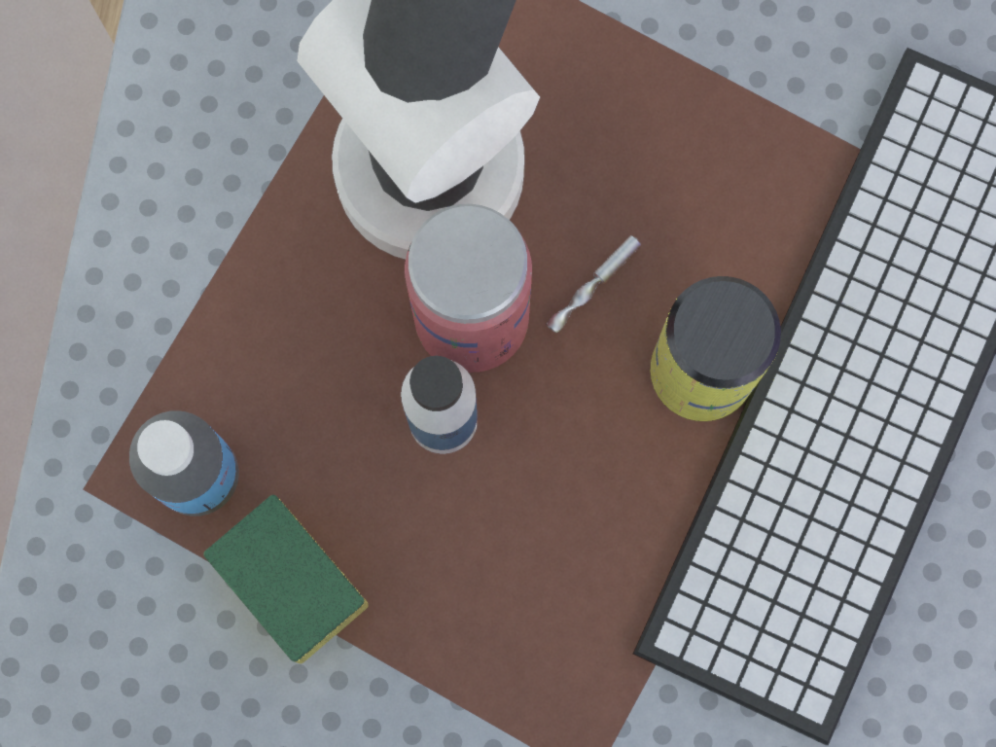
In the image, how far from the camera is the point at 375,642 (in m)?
1.133

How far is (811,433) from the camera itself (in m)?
1.141

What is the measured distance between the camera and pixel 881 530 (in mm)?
1129

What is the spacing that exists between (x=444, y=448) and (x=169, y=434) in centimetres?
18.0

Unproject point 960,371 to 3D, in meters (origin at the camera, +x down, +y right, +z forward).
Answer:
(-0.002, 0.291, 1.148)

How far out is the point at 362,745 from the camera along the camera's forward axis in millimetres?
1121

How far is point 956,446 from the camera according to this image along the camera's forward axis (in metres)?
1.156

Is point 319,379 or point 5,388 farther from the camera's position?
point 5,388

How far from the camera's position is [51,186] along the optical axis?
184.7 cm

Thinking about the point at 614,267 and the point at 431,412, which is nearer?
the point at 431,412

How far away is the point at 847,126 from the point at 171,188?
44.4 cm

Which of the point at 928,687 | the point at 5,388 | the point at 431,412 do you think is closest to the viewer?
the point at 431,412

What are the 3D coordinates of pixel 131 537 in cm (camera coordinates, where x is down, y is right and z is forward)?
(10.3, -23.0, 114.6)

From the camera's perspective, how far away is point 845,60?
3.956 feet

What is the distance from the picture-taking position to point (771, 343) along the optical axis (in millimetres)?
1044

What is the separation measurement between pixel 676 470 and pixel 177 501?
31.2 cm

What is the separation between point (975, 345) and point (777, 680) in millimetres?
246
